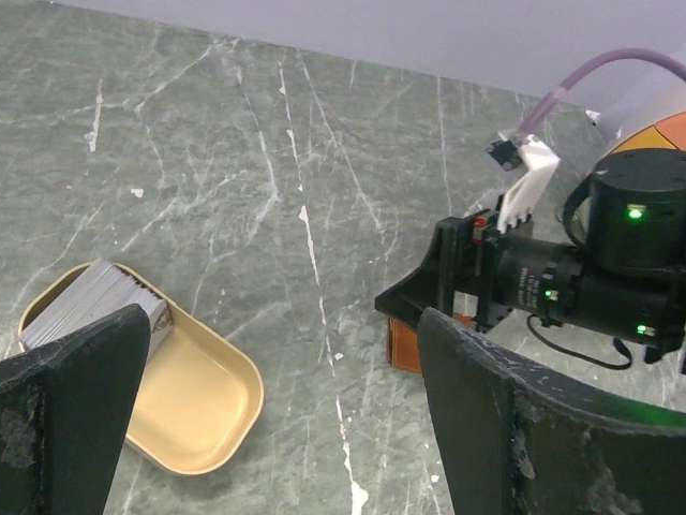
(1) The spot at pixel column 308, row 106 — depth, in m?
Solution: 0.611
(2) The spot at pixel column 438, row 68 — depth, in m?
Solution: 0.757
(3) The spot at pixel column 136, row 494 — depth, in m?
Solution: 0.333
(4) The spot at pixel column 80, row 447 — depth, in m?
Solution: 0.098
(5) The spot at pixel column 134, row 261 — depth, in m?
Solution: 0.418
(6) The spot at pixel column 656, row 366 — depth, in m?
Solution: 0.634
